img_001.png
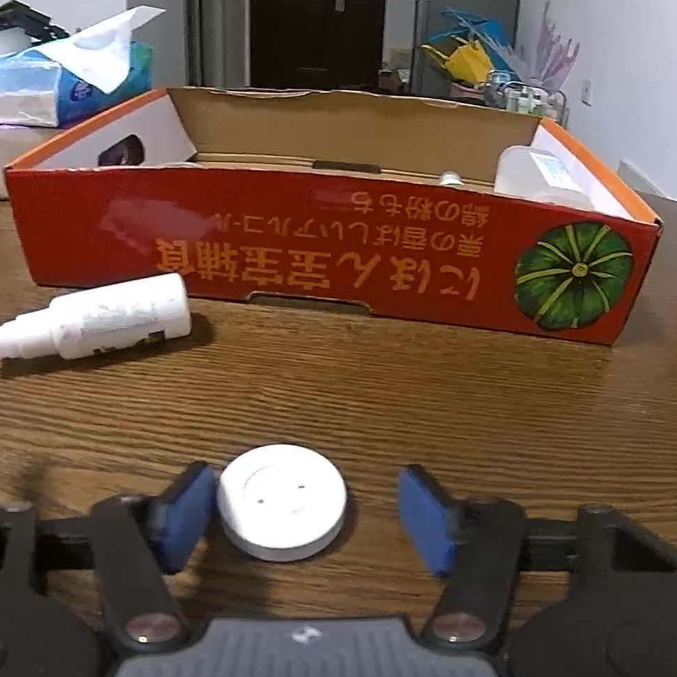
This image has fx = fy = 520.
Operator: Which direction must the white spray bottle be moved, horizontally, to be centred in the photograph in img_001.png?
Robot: Right
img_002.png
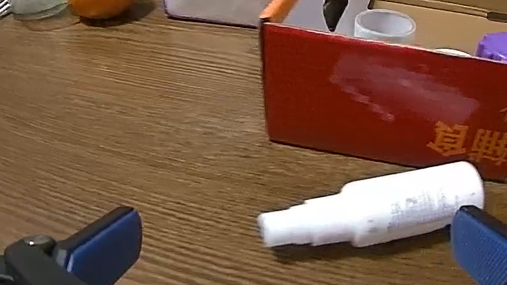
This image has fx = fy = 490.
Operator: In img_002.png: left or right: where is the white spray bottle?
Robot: Right
